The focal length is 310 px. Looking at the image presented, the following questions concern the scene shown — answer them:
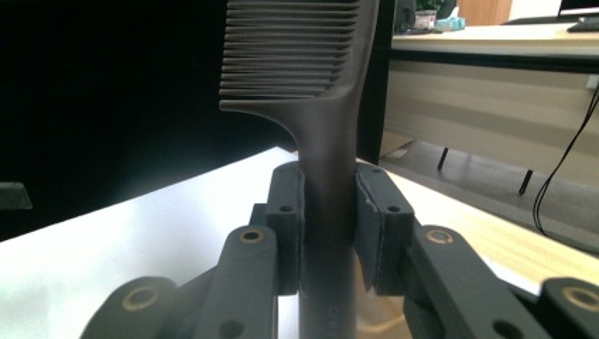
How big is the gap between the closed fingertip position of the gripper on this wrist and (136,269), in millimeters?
307

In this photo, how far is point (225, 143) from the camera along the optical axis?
0.821m

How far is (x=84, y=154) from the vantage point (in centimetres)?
66.2

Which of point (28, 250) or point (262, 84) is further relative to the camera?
point (28, 250)

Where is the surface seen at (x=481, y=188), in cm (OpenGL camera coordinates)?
(94.1, -10.2, -157.9)

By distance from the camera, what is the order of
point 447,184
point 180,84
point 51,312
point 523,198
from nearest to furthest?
point 51,312 → point 180,84 → point 523,198 → point 447,184

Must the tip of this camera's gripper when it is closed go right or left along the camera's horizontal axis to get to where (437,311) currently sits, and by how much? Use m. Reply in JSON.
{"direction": "right", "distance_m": 0.016}

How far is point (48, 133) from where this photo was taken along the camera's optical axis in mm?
620

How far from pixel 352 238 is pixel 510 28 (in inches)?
67.69

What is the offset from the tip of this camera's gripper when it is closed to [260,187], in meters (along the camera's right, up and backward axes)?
(-0.067, -0.021, -0.356)

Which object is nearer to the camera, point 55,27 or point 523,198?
point 55,27

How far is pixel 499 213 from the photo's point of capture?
1.386 metres

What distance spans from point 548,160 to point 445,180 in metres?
0.574

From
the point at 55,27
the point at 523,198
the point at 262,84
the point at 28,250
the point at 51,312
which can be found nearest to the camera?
the point at 262,84

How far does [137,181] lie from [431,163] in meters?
1.668

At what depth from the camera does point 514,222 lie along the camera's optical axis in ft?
4.339

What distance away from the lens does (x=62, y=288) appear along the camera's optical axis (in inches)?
12.50

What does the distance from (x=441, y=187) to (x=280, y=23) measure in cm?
173.9

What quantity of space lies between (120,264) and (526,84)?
136.5 centimetres

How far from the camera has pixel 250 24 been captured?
8.8 centimetres

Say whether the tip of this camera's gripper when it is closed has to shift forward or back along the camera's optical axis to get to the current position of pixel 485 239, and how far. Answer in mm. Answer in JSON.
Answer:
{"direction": "forward", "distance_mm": 235}

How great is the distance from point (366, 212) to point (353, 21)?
0.174 feet

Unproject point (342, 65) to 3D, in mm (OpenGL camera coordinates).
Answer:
(12, 29, -86)

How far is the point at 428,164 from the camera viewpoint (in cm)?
188.1

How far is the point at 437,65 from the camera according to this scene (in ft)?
4.565

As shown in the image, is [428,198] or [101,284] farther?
[428,198]

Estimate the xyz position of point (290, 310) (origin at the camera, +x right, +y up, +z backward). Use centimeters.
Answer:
(-0.8, -12.4, -26.8)
